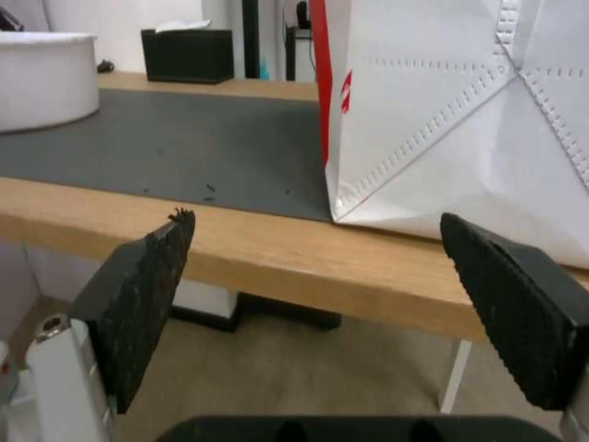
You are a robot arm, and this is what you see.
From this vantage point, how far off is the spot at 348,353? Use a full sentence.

The camera depth at the spot at 348,353 is 125.2cm.

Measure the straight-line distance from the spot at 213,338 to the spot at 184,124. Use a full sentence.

The 3D distance between the spot at 213,338 and the spot at 184,124 comes to 95.9cm.

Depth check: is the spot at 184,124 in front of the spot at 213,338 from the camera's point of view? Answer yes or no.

Yes.

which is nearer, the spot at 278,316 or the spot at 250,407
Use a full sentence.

The nearer to the camera, of the spot at 278,316 and the spot at 250,407, is the spot at 250,407.

